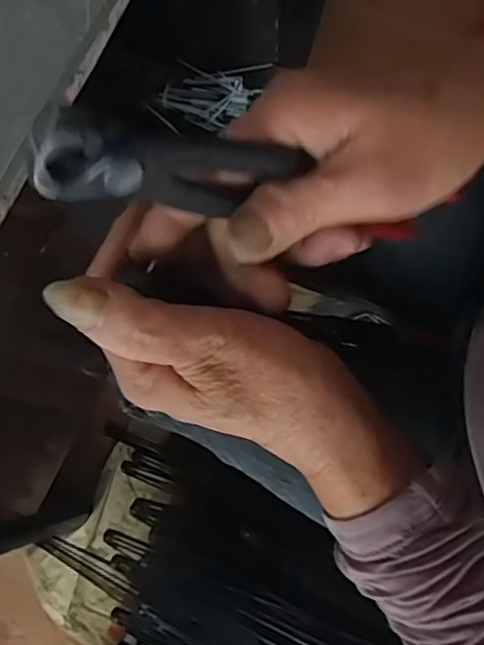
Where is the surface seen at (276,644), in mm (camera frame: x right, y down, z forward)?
(46, 414, 821)

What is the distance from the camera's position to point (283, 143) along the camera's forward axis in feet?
0.661

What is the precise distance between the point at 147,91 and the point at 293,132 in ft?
3.600

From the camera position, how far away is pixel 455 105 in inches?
7.59

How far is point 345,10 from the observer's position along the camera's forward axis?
4.062 ft

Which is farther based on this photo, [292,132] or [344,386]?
[344,386]

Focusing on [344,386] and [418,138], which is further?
[344,386]

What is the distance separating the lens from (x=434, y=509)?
0.784 ft

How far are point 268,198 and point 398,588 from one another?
15.8 centimetres

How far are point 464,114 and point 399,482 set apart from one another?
13.9 centimetres

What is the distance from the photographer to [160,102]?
1.153 m

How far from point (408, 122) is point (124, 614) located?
900 mm

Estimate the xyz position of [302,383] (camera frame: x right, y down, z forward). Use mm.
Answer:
(23, 21, 224)

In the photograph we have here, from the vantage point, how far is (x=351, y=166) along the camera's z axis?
0.648ft

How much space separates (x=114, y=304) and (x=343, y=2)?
4.153ft

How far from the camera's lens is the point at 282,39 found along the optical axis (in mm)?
979

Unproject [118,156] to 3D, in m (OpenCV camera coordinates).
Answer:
(-0.035, -0.048, 0.168)

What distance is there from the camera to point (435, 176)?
203 mm

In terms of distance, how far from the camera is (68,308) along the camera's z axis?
0.208 meters

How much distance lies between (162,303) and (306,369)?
59 mm
